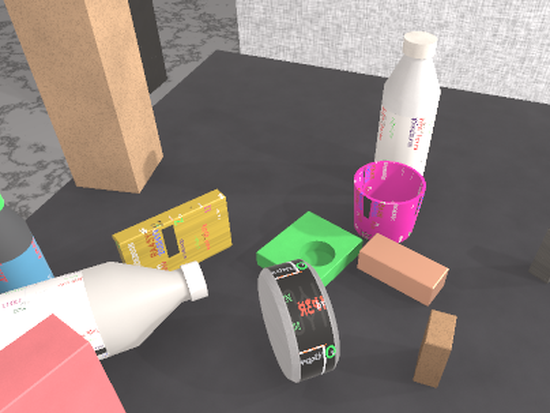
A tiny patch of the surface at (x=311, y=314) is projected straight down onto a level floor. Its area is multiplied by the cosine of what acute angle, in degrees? 35 deg
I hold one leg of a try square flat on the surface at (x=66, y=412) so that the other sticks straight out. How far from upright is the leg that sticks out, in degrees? 90 deg
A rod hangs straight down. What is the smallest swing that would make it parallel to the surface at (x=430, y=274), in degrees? 89 deg
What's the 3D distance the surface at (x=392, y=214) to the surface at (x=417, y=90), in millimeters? 117 millimeters
